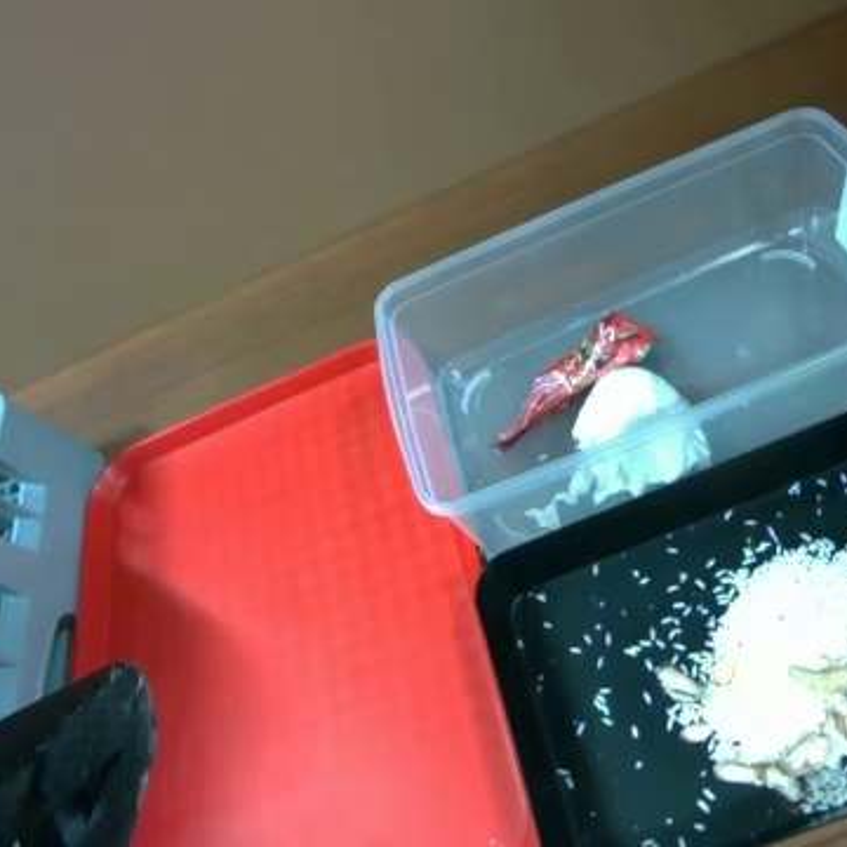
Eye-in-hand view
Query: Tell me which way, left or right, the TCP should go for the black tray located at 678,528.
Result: right
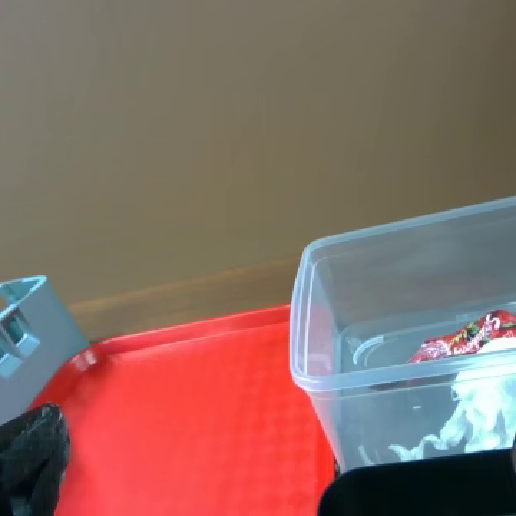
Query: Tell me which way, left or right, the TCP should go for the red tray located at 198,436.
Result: left
